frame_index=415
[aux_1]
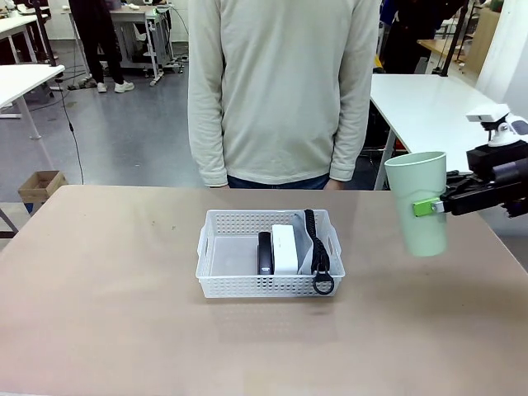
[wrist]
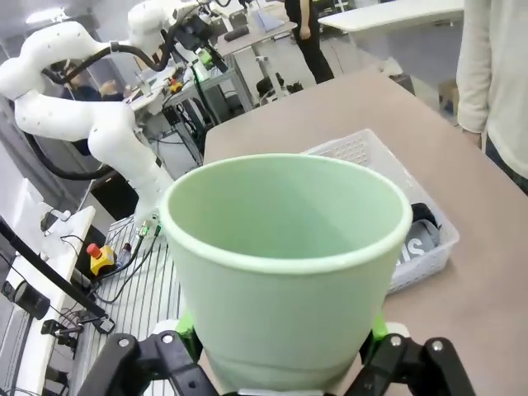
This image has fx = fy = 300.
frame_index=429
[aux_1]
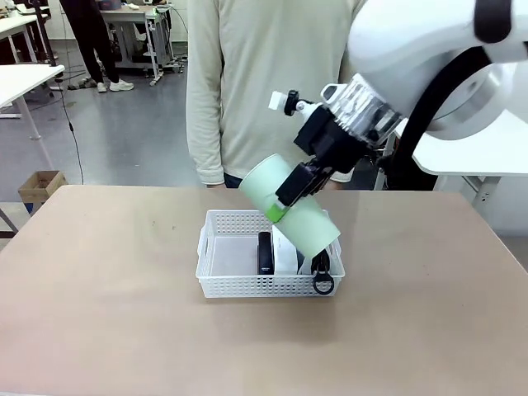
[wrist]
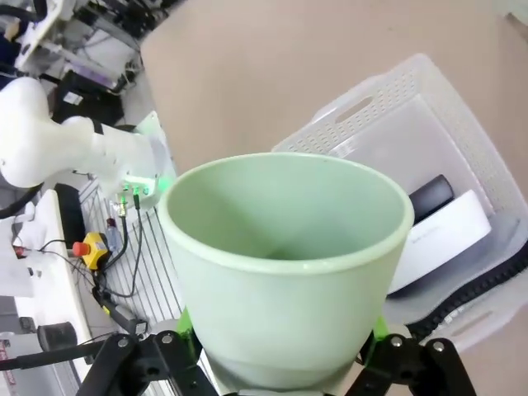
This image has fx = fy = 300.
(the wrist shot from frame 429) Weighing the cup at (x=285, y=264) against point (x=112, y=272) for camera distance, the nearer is the cup at (x=285, y=264).
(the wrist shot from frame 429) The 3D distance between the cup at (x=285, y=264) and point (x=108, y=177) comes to 65 centimeters.
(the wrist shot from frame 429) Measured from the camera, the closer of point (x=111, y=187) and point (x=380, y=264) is point (x=380, y=264).
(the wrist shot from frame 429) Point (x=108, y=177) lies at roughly 60 centimeters from the camera.
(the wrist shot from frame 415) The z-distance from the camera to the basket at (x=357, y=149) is 53 centimeters.
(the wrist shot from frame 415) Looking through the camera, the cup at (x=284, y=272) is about 6 centimeters away.
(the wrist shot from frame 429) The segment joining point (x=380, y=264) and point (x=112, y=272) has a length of 83 centimeters.
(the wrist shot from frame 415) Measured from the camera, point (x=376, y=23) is 128 centimeters away.
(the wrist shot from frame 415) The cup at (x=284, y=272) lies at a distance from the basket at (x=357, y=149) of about 51 centimeters.
